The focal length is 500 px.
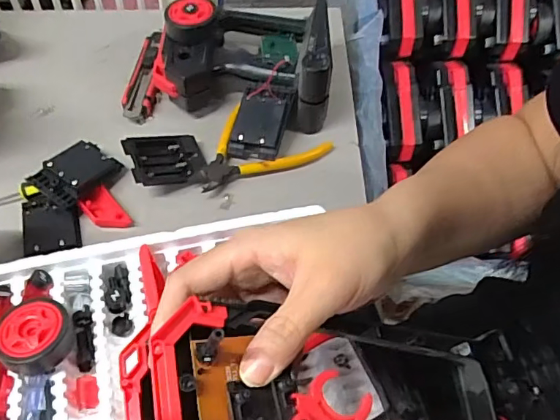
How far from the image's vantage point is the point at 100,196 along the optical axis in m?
0.480

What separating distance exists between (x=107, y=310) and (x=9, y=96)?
0.350 meters

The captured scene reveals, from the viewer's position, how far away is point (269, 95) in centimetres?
52.4

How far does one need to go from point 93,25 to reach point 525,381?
2.123ft

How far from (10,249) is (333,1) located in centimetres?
67.4

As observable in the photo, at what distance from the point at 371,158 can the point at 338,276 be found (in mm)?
486

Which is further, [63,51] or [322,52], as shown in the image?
[63,51]

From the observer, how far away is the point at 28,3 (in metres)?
0.684

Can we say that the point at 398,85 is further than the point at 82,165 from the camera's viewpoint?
Yes

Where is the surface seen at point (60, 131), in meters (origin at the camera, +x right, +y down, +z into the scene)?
(-0.254, -0.088, 0.548)

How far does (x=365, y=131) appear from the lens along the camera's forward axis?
0.693 metres

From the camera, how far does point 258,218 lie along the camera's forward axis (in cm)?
43.1

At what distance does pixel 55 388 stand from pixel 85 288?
0.086m

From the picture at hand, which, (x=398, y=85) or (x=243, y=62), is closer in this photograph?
(x=243, y=62)

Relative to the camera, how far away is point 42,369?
0.345 m

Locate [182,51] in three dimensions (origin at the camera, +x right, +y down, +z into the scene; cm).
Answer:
(-10.9, -17.0, 54.4)

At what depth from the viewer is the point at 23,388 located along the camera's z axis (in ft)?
1.102

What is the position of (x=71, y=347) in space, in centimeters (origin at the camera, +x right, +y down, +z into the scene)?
(-16.4, 10.7, 36.1)

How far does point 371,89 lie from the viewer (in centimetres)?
69.6

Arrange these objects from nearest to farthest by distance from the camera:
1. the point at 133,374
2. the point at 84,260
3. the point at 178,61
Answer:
the point at 133,374 < the point at 84,260 < the point at 178,61

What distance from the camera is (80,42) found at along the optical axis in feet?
2.103

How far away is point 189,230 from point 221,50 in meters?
0.245

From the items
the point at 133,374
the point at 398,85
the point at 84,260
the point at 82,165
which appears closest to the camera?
the point at 133,374
